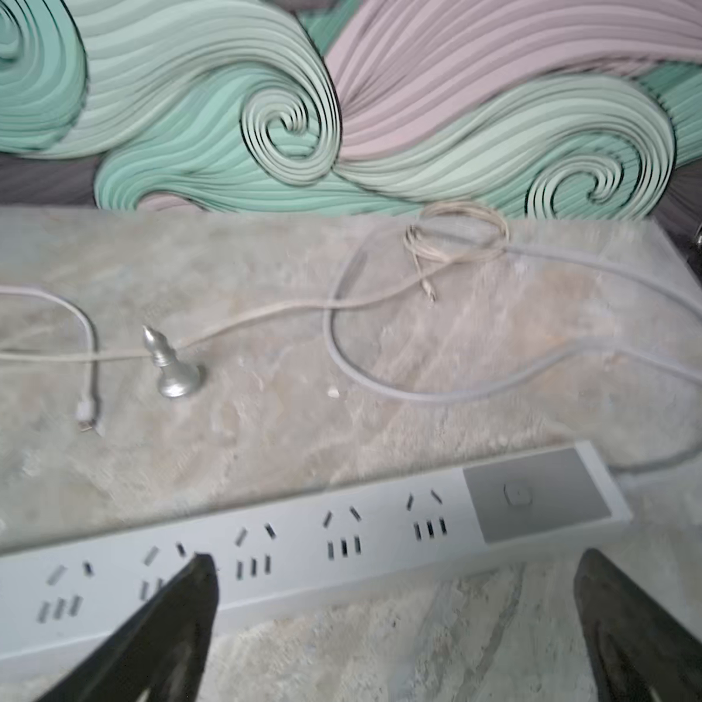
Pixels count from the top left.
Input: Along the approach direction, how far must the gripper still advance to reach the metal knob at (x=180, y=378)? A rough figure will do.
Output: 7 inches forward.
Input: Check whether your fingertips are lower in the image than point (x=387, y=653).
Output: No.
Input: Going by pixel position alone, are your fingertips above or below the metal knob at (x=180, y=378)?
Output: In the photo, the fingertips are below the metal knob at (x=180, y=378).
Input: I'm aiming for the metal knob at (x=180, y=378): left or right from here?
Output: Should be left.
